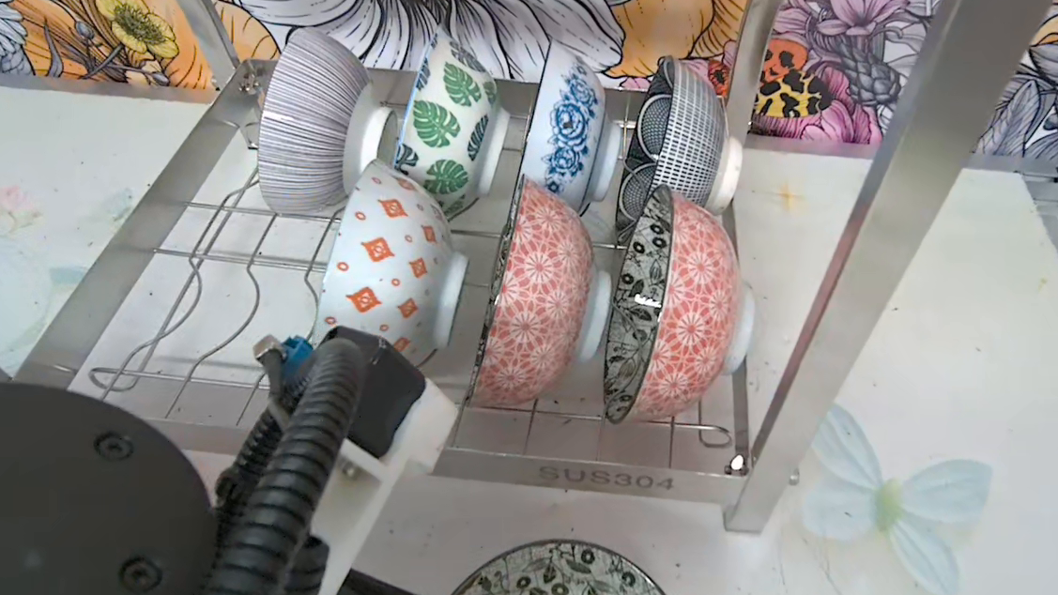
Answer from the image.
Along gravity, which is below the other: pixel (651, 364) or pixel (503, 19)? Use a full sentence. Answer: Of pixel (651, 364) and pixel (503, 19), pixel (503, 19) is lower.
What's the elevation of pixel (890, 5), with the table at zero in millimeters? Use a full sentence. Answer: Measured up from the table, pixel (890, 5) is at 103 millimeters.
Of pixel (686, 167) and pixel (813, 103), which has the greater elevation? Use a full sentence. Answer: The one that's higher is pixel (686, 167).
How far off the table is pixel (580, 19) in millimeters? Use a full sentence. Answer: Relative to the table, the height of pixel (580, 19) is 74 millimeters.
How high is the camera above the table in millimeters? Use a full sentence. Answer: The camera is 340 millimeters above the table.
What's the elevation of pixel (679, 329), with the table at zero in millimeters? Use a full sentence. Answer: Pixel (679, 329) is 121 millimeters above the table.
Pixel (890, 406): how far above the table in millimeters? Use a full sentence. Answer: Measured up from the table, pixel (890, 406) is at 0 millimeters.
